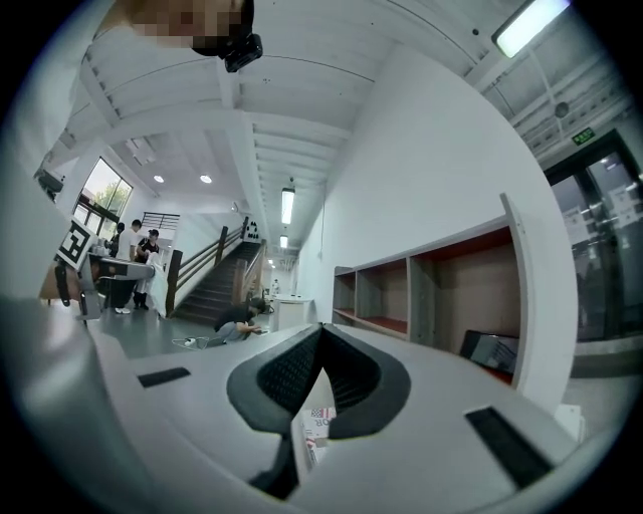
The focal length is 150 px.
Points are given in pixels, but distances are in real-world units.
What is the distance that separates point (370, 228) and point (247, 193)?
244.9 centimetres

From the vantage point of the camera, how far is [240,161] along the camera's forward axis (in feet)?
5.664

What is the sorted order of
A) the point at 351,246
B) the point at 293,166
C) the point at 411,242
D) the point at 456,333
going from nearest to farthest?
the point at 456,333, the point at 411,242, the point at 351,246, the point at 293,166

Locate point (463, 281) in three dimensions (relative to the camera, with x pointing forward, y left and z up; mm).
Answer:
(317, -370, -84)

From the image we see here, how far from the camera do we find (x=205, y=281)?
3092mm

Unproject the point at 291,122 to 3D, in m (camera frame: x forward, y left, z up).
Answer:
(1.255, 0.334, 1.290)

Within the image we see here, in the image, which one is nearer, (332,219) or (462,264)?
(462,264)

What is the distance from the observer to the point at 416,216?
1.726 ft

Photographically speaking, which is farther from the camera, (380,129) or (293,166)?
(293,166)

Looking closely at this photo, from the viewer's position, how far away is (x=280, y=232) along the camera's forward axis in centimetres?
431.9

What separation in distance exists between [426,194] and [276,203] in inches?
124.35

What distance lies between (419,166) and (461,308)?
0.535 m

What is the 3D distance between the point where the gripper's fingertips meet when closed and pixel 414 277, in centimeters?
35.4

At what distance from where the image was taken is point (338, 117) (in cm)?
132.4

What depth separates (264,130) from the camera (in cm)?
153.2

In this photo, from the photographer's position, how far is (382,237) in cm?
74.5

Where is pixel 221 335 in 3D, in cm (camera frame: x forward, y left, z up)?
(162.0, 136.4, -113.6)

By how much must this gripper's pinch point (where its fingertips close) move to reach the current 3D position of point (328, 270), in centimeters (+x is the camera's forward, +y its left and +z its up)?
(153.1, -4.2, -17.1)

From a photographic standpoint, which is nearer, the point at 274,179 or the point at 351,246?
the point at 351,246

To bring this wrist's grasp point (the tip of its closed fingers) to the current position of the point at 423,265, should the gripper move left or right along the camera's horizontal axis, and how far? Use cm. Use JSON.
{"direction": "right", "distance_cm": 28.4}

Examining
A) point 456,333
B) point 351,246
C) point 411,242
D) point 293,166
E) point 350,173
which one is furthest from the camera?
point 293,166

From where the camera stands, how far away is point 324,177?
92.99 inches

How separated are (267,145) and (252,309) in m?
2.296

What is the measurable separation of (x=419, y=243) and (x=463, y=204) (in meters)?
0.206

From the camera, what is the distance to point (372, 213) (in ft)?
2.847

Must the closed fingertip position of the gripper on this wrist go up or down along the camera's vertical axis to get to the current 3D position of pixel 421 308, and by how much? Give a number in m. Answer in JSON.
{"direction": "down", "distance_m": 0.104}

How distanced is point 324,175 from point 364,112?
1.292 metres
